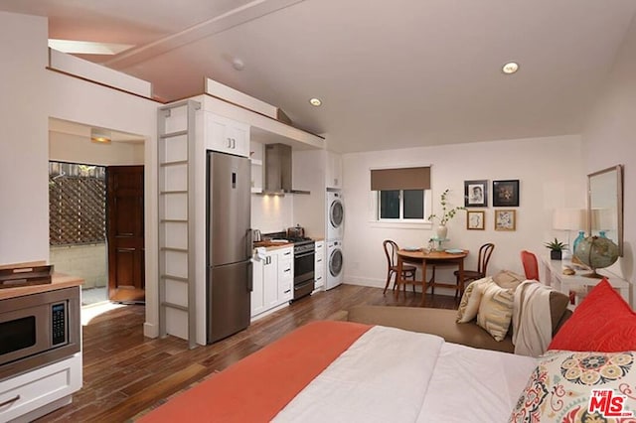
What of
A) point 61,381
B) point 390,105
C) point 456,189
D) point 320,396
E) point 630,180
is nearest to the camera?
point 320,396

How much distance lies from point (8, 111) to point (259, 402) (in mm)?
2892

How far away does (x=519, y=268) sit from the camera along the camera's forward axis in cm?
507

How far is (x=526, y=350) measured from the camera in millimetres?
2105

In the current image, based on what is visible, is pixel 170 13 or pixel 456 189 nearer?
pixel 170 13

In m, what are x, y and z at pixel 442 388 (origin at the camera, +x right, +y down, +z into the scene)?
(0.51, 0.73, 1.38)

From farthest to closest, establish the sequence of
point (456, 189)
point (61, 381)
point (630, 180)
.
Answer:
point (456, 189)
point (630, 180)
point (61, 381)

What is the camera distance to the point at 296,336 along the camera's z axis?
199 centimetres

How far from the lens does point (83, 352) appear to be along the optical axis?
3.28 meters

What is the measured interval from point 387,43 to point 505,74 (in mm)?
1407

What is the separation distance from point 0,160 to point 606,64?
552 cm

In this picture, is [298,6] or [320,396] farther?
[298,6]

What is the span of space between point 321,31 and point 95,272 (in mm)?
5042

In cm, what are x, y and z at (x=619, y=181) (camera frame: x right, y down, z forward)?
(282, -28, 313)

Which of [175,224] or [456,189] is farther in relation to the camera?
[456,189]

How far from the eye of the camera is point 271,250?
450 cm

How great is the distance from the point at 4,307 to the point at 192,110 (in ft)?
7.27

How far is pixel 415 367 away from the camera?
150cm

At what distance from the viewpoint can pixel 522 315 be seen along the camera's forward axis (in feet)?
7.14

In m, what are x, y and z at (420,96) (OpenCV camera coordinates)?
(1.33, -1.48, 4.32)

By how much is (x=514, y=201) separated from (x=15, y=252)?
587cm

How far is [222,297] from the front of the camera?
3574 millimetres

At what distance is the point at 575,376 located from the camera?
0.95 metres
